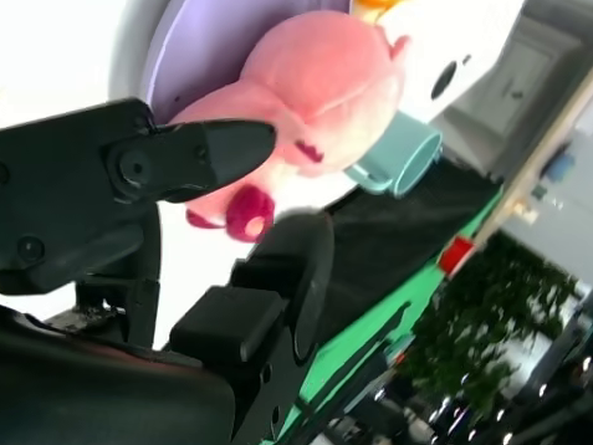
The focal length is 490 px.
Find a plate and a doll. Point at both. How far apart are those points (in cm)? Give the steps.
Plate: at (234, 16), depth ≈ 31.7 cm
Doll: at (326, 77), depth ≈ 29.8 cm
Difference in the image plane ≈ 7.4 cm
Depth difference = 31.7 − 29.8 = 1.9 cm
Straight-line distance = √(difference in the image plane² + depth difference²) = √(7.4² + 1.9²) = 7.6 cm
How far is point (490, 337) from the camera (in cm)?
381.3
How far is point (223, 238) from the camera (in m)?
0.50
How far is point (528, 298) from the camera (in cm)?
359.8
